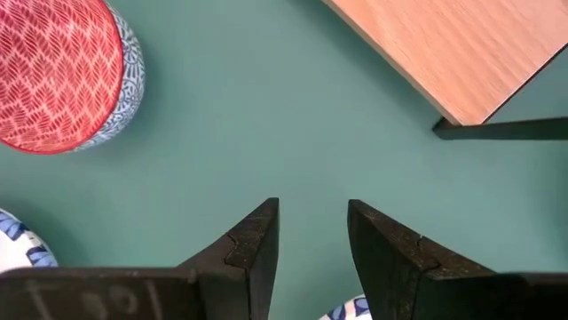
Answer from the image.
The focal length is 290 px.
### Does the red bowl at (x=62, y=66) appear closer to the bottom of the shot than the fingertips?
no

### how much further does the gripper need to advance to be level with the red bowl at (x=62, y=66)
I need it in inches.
6.0 inches

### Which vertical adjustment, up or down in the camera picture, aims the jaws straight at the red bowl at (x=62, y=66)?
up

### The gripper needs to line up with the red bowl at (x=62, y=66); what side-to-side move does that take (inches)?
7.8 inches left

